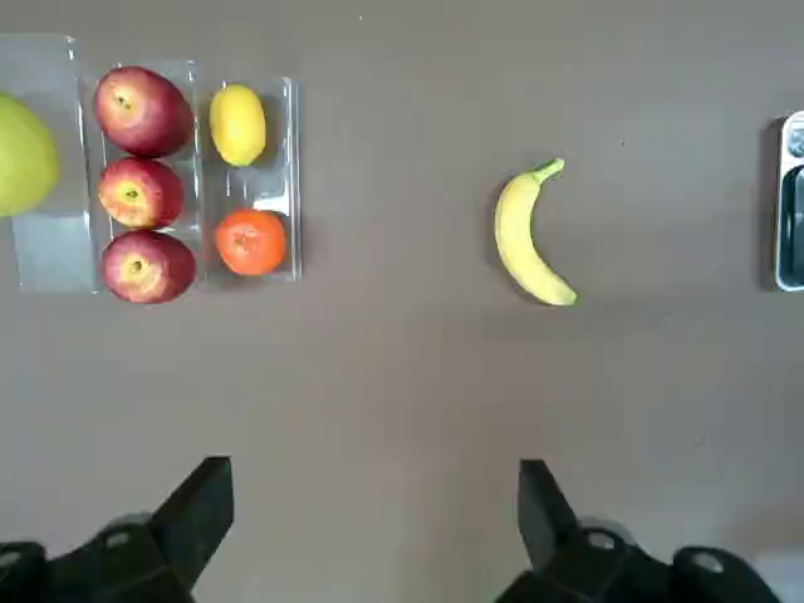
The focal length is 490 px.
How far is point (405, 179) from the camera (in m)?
0.59
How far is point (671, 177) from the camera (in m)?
0.58
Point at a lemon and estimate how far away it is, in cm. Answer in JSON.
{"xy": [235, 109], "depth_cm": 49.1}
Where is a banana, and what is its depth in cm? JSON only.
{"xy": [520, 258], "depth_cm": 57.2}
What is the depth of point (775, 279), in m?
0.58
